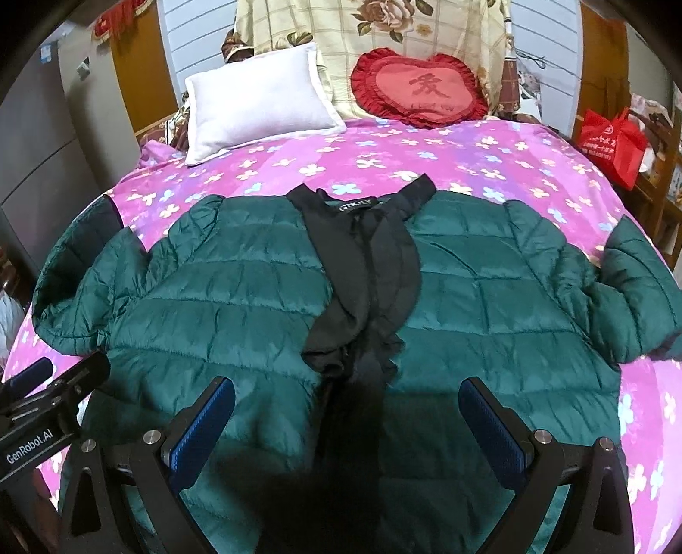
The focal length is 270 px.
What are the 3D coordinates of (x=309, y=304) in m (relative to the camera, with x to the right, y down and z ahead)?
(-0.024, 0.020, 0.195)

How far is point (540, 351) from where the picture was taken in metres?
0.145

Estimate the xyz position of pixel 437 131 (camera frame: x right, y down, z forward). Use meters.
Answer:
(0.273, -0.429, 0.650)

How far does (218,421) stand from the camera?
8.6cm

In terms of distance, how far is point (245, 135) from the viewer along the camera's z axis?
57.6 centimetres

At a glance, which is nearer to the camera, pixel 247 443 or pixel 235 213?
pixel 247 443

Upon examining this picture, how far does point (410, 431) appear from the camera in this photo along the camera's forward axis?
0.398 ft

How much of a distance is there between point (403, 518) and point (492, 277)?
190 millimetres

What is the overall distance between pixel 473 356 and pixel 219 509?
0.596 feet

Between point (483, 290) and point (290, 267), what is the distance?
0.528ft

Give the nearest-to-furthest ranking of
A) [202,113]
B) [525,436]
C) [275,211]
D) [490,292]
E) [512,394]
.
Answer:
[525,436], [512,394], [490,292], [275,211], [202,113]

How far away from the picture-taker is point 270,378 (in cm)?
15.2

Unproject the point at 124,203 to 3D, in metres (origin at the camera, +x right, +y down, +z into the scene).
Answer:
(-0.513, -0.191, 0.461)

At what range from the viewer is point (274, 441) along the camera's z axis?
4.85 inches

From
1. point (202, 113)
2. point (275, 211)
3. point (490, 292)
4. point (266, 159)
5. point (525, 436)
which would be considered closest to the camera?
point (525, 436)

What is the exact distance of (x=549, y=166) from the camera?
1.463 feet

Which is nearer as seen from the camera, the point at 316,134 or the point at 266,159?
the point at 266,159

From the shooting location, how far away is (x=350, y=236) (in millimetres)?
232

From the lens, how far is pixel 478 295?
0.190m

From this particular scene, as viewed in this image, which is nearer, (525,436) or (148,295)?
(525,436)

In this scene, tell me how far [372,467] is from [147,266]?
0.903 feet

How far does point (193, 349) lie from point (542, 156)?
78.4cm

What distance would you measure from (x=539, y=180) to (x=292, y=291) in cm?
50.2
